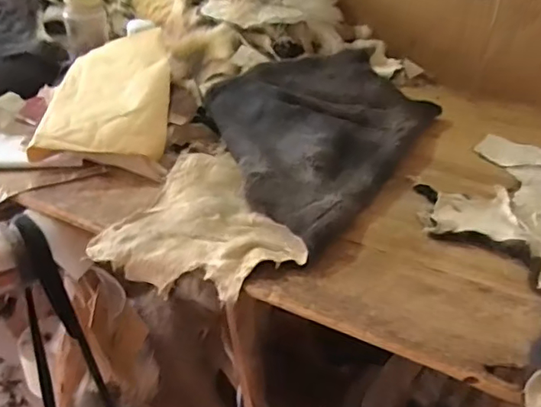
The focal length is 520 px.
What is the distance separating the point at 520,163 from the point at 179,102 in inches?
21.77

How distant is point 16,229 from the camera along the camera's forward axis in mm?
700

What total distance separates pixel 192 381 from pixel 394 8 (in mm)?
887

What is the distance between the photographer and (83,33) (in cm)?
97.8

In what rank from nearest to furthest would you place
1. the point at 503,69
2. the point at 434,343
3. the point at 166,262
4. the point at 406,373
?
1. the point at 434,343
2. the point at 166,262
3. the point at 503,69
4. the point at 406,373

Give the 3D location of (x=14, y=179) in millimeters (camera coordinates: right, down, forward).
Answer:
(-372, -35, 754)

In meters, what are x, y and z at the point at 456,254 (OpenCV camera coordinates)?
(0.236, 0.064, 0.658)

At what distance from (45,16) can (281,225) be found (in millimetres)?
777

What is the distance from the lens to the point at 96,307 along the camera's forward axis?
0.83 m

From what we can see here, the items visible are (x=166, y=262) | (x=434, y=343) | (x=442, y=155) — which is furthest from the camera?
(x=442, y=155)

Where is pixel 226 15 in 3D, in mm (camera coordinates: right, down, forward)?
(-83, -353, 980)

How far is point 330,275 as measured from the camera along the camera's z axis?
24.50 inches

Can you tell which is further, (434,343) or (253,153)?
(253,153)

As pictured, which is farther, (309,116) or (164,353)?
(164,353)

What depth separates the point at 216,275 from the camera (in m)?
0.61

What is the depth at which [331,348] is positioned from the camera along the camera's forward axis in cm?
141.7

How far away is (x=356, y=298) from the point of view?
59.0 cm

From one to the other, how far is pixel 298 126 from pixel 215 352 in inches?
23.00

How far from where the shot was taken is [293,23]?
3.275ft

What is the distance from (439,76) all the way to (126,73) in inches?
24.97

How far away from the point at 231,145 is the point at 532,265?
44.4cm

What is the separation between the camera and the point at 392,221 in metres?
0.71
